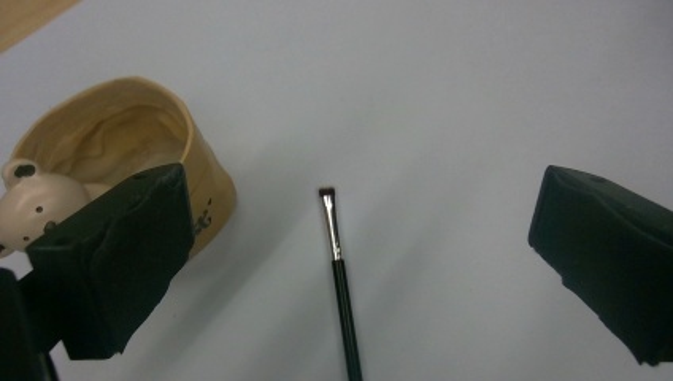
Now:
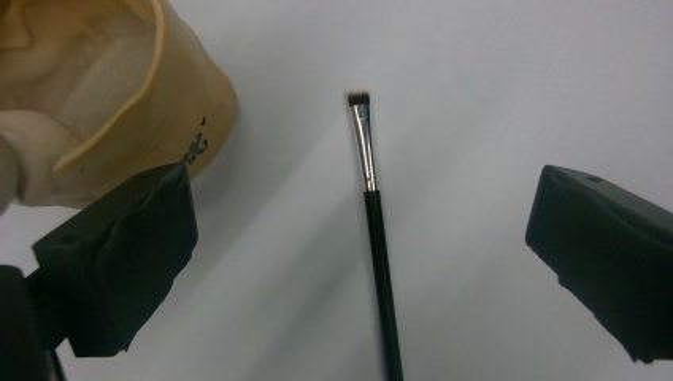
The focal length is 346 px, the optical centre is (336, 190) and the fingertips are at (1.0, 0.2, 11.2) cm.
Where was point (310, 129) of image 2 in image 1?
[290, 215]
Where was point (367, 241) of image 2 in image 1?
[334, 299]
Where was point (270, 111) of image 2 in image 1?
[261, 203]
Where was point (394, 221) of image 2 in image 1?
[358, 284]
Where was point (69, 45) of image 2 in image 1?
[124, 156]
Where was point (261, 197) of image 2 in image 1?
[249, 268]
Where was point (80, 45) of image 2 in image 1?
[130, 157]
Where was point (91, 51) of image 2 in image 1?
[136, 161]
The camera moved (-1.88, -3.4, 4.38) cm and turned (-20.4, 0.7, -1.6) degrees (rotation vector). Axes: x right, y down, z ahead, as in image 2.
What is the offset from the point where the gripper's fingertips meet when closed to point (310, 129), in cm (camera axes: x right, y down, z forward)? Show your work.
Match in image 1: (290, 215)
Lens distortion: small
With the camera's turn undone = (290, 215) rotated by (20.4, -0.7, 1.6) degrees = (285, 88)
Shift in y = 88 - 129 = -41 px
Pixels from centre = 88 - 190 = -102 px
Depth = (focal length * move down - pixels from centre * move ahead) / shift = (346 * (-3.4) - (-102) * 4.38) / (-41) = (-1176.4 - (-446.76)) / (-41) = -729.64 / (-41) = 17.8 cm
Right of the camera = (x - centre x) * depth / focal length = (310 - 336) * 17.8 / 346 = -1.3 cm
Down from the camera = (y - centre y) * depth / focal length = (129 - 190) * 17.8 / 346 = -3.1 cm
Offset = (right, down, depth) - fingertips = (-1.3, -3.1, 17.8) - (1.0, 0.2, 11.2) = (-2.3, -3.3, 6.6) cm
Between the fingers? no
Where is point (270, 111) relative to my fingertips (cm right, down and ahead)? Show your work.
Match in image 1: (261, 203)
Lens distortion: small
With the camera's turn undone = (261, 203) rotated by (20.4, -0.7, 1.6) degrees = (254, 73)
Shift in y = 73 - 111 = -38 px
Pixels from centre = 73 - 190 = -117 px
Depth = (focal length * move down - pixels from centre * move ahead) / shift = (346 * (-3.4) - (-117) * 4.38) / (-38) = (-1176.4 - (-512.46)) / (-38) = -663.94 / (-38) = 17.5 cm
Right of the camera = (x - centre x) * depth / focal length = (270 - 336) * 17.5 / 346 = -3.3 cm
Down from the camera = (y - centre y) * depth / focal length = (111 - 190) * 17.5 / 346 = -4.0 cm
Offset = (right, down, depth) - fingertips = (-3.3, -4.0, 17.5) - (1.0, 0.2, 11.2) = (-4.3, -4.2, 6.3) cm
Between the fingers? no
